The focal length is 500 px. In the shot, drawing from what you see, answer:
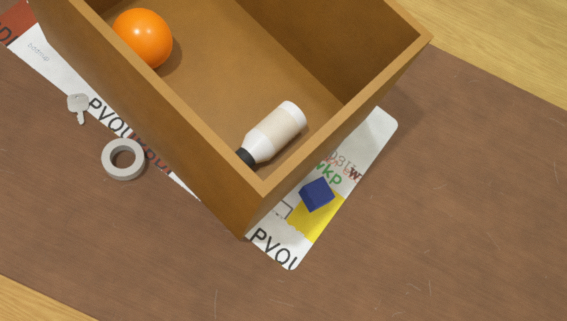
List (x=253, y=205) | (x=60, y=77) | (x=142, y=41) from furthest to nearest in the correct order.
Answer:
(x=60, y=77) > (x=142, y=41) > (x=253, y=205)

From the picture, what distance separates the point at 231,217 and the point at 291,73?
0.26 metres

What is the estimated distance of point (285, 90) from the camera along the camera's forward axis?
2.362ft

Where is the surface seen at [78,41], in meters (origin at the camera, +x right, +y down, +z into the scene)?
(-0.225, -0.131, 0.544)

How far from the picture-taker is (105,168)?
621 millimetres

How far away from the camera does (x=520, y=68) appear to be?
188.0 centimetres

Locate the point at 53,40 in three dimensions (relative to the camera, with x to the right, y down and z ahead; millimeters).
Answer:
(-299, -156, 644)

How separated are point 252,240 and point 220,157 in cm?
22.4

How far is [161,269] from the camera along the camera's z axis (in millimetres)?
614

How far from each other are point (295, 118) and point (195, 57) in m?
0.18

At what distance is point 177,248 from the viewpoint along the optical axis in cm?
62.6

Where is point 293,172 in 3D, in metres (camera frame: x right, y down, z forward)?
(0.009, 0.012, 0.476)

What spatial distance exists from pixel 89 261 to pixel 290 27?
0.41 metres

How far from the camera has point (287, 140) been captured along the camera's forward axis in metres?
0.66

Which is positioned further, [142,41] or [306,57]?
[306,57]

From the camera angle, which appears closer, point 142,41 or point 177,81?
point 142,41

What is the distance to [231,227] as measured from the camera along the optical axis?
617mm

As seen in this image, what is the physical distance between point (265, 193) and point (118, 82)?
0.22m

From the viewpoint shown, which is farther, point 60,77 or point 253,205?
point 60,77

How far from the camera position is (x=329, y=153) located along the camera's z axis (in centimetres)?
70.2

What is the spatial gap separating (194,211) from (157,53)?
21.1 centimetres

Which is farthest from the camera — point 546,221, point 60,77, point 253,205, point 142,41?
point 546,221

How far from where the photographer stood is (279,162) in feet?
2.24
